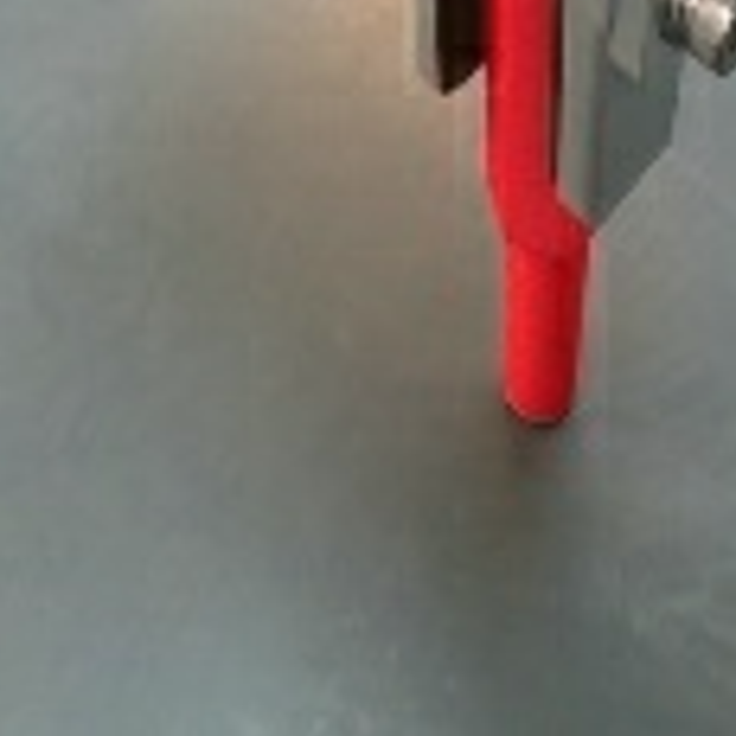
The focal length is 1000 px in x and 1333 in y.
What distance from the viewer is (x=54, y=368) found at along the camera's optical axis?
21.5cm

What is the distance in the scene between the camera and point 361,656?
0.187 metres

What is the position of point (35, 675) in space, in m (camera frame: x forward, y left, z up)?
(0.191, 0.060, -0.042)

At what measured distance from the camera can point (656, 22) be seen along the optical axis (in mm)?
112

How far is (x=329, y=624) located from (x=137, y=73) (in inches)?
4.47

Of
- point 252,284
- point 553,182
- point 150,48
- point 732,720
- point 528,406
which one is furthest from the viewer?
point 150,48

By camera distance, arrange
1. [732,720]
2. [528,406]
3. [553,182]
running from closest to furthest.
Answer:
[553,182], [732,720], [528,406]

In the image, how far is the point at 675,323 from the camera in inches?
8.10

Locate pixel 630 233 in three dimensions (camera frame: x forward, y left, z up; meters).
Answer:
(0.215, -0.058, 0.022)

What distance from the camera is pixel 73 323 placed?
0.219 m

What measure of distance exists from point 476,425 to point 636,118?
78 mm

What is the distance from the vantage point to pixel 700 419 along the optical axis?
0.197 m

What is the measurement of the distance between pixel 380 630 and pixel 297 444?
0.034 meters

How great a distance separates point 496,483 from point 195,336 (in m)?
0.067

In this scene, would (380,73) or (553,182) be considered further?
(380,73)

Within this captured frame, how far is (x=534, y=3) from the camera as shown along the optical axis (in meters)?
0.130

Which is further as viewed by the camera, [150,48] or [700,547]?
[150,48]

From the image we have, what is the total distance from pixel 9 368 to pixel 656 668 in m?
0.137

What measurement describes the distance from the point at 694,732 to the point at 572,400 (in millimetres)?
53

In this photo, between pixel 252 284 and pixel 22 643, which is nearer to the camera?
pixel 22 643

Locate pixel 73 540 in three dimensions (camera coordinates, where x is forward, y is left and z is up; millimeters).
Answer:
(200, 56, -25)

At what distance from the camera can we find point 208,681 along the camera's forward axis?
0.188 metres

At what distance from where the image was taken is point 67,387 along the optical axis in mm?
213
